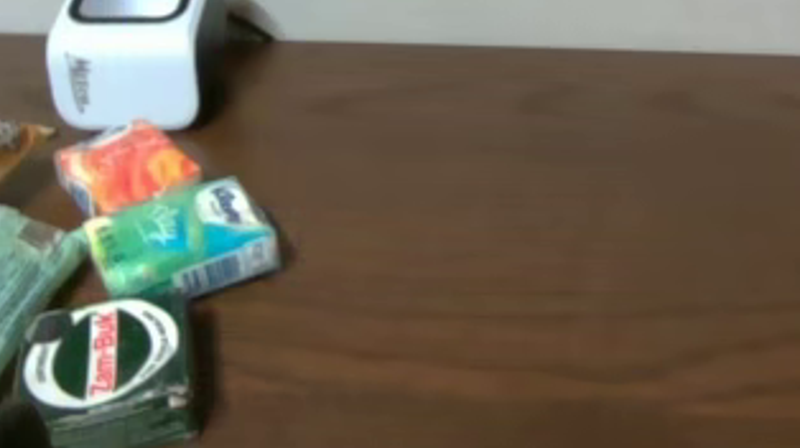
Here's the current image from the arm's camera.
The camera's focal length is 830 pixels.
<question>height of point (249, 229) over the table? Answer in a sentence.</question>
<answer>It's 27 millimeters up.</answer>
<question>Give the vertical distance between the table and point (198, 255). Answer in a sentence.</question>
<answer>Its height is 25 millimeters.</answer>
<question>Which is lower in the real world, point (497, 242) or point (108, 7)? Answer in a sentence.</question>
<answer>Point (497, 242) is lower.</answer>
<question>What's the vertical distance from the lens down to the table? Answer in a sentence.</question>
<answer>The camera is at 241 millimeters.</answer>
